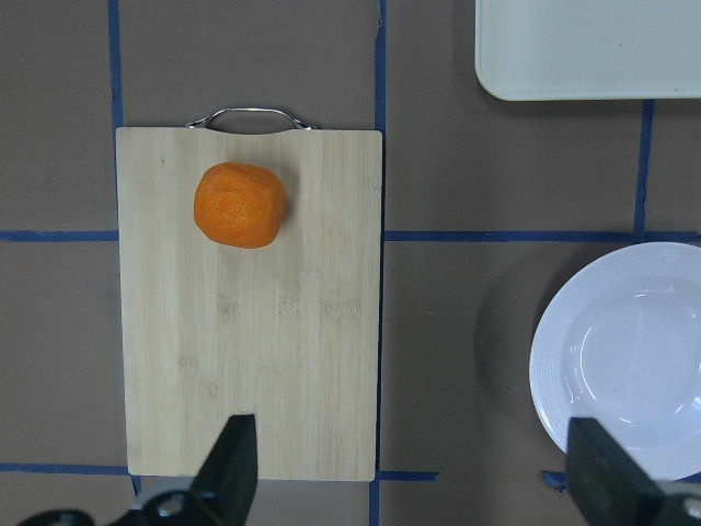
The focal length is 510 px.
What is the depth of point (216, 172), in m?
0.414
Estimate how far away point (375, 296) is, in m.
0.480
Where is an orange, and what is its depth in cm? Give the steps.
Position in the image: (239, 197)
Edges: (194, 198), (284, 211)
Size in the image = sqrt((284 - 194)**2 + (211 - 198)**2) = 91 px
Real size ~ 7.4 cm
Distance = focal length * real size / size in the image = 510 * 7.4 / 91 = 41.5 cm
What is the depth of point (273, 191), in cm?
42.2
